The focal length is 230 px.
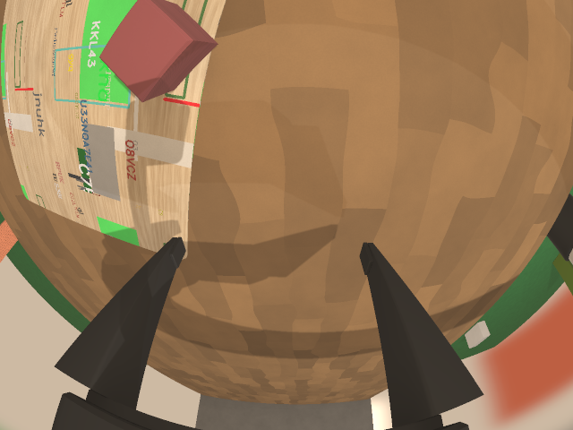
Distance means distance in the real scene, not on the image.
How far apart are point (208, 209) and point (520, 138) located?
0.798ft

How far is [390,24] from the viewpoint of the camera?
0.265 feet

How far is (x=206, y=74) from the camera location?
10.2 cm

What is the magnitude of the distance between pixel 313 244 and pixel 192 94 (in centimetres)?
13.0

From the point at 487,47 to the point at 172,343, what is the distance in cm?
54.4

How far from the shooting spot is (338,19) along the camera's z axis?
0.271 ft

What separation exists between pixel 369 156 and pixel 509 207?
0.522ft

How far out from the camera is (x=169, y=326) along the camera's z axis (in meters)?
0.29

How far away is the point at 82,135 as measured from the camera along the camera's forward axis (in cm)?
11.7

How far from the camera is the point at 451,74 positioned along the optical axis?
92mm

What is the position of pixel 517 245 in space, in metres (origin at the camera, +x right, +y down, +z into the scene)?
(0.268, 0.036, 0.174)

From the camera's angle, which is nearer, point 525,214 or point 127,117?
point 127,117

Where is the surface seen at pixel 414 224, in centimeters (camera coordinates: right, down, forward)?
(9.7, 0.7, 15.8)

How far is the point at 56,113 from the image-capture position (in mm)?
102

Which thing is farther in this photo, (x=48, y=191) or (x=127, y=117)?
(x=48, y=191)

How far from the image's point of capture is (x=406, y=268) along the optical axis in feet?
0.62

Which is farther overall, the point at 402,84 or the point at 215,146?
the point at 215,146
